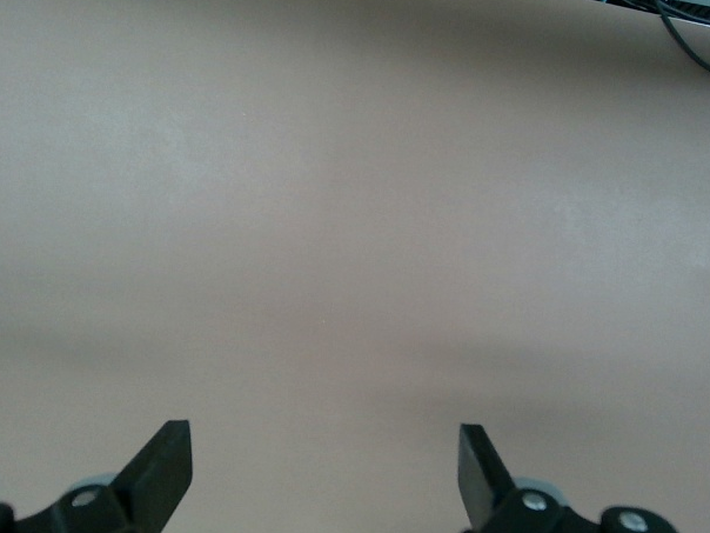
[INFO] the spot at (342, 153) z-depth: 0.539 meters.
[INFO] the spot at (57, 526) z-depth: 0.098 meters.
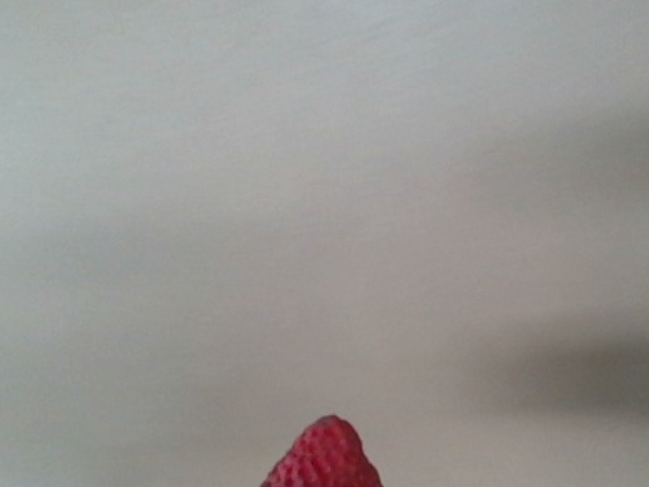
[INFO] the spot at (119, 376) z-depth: 0.341 meters.
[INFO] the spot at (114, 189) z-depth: 0.308 meters.
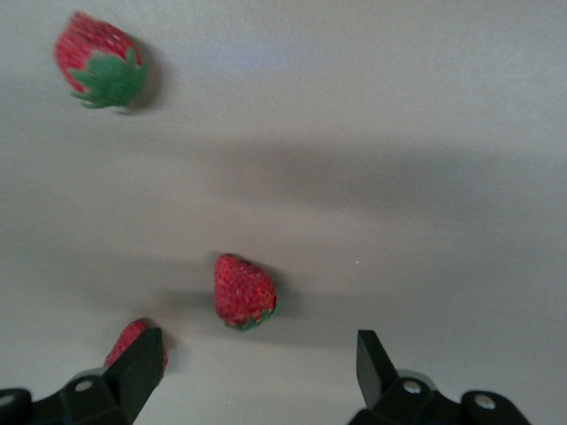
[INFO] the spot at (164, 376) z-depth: 0.207 meters.
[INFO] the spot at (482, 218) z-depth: 0.174 meters.
